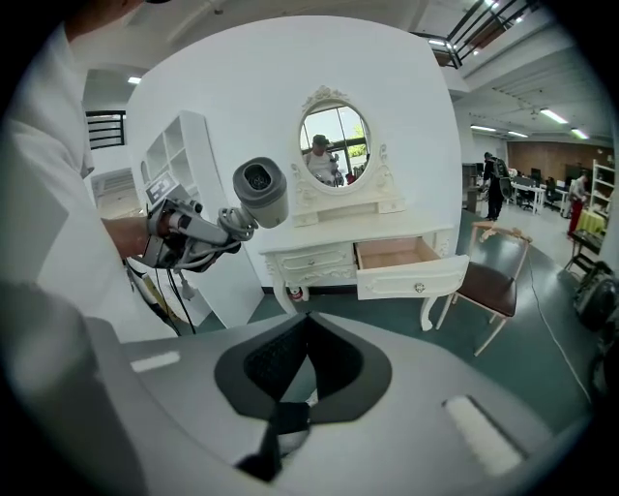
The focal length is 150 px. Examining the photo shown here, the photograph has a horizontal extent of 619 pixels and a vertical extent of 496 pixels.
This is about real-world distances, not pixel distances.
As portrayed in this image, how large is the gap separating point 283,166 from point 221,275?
0.976 metres

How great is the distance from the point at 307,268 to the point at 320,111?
100.2 cm

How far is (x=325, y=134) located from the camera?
2.714 ft

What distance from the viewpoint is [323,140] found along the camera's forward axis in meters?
0.849

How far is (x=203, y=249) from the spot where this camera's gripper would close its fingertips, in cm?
19.5

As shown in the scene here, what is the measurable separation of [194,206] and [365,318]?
4.063 ft

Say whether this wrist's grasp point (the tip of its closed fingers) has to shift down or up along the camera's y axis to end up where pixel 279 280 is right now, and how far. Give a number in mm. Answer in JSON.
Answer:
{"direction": "down", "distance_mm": 157}

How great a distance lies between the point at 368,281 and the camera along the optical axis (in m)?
0.463

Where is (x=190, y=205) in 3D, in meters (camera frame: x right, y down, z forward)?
(-0.209, -0.069, 0.210)

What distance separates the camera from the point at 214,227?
0.618 ft

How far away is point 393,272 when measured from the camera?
430 mm

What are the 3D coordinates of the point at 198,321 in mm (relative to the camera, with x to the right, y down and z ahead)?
(-1231, 845, 1294)

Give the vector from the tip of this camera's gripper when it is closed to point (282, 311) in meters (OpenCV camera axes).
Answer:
(-0.245, 0.582, 1.216)

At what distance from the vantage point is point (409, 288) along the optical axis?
16.76 inches

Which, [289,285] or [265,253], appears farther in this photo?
[289,285]

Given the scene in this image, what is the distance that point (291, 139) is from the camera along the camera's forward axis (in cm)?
83.5

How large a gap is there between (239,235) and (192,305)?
1.689 metres

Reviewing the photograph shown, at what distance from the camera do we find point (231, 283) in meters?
1.163

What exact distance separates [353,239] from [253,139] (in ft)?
3.331

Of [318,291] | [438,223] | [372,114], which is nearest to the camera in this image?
[438,223]

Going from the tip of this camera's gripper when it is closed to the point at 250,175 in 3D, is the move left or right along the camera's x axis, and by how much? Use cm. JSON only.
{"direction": "left", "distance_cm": 7.0}

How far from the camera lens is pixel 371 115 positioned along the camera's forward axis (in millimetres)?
681

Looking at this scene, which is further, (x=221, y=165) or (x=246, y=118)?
(x=221, y=165)

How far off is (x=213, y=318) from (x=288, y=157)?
5.787ft

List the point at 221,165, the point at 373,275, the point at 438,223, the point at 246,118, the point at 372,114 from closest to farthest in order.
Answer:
the point at 373,275, the point at 438,223, the point at 372,114, the point at 246,118, the point at 221,165

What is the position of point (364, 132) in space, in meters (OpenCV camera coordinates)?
(0.353, -0.727, 0.768)

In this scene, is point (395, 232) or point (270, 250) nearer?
point (395, 232)
